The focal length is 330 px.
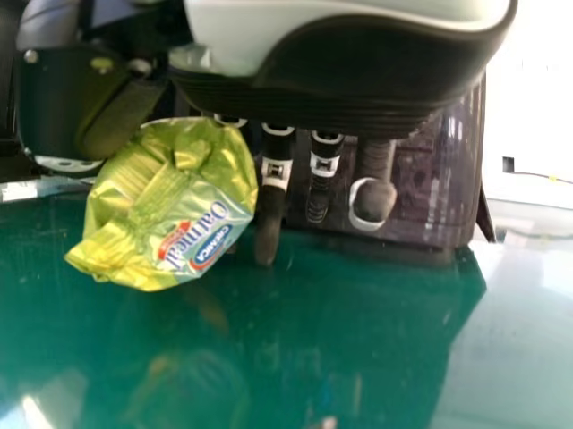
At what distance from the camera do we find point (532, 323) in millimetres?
103

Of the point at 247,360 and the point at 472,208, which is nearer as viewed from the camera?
the point at 247,360

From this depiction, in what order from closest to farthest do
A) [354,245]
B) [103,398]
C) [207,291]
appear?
[103,398], [207,291], [354,245]

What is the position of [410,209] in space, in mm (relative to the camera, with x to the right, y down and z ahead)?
(59, 9, 168)

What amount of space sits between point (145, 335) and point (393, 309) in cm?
9.0

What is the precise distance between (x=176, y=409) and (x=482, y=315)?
0.368ft

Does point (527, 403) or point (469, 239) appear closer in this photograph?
point (527, 403)

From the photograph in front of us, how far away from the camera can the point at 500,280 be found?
148 mm

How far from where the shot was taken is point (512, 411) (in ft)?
0.197

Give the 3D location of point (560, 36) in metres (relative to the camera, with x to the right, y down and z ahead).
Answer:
(0.573, -0.344, 0.517)

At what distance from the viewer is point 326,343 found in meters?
0.096

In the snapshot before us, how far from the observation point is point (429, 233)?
166 mm

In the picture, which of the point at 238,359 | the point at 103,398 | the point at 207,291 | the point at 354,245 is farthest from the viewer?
the point at 354,245

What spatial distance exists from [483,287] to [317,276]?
8.2 centimetres

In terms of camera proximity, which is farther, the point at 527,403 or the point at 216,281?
the point at 216,281

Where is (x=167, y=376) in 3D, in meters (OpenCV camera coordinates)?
(-0.034, 0.048, 0.074)

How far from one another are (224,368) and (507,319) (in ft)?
0.349

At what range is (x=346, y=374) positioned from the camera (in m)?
0.081

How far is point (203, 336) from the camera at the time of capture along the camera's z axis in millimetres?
95

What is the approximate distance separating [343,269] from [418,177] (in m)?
0.062

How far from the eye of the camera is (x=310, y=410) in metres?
0.067

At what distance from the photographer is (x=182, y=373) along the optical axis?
0.250 feet

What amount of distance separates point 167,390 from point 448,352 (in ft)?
0.271
